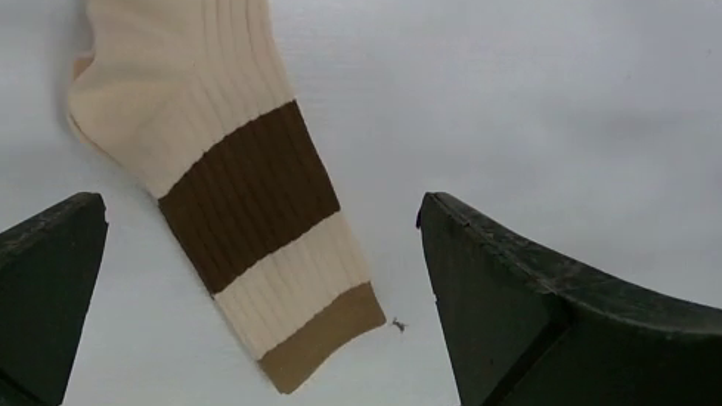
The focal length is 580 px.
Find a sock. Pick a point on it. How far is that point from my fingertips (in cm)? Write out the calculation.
Where the fingertips would meet: pixel (261, 202), depth ≈ 14.9 cm
Sock: pixel (180, 93), depth ≈ 24.7 cm
Ahead = object depth − fingertip depth = 24.7 − 14.9 = 9.8 cm
Right of the fingertips ≈ -3.8 cm
Down from the fingertips ≈ -3.6 cm
Distance = √(ahead² + right² + down²) = √(9.8² + (-3.8)² + (-3.6)²) = 11.1 cm
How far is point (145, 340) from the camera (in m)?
0.269
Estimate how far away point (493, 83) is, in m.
0.321
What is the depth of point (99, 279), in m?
0.253
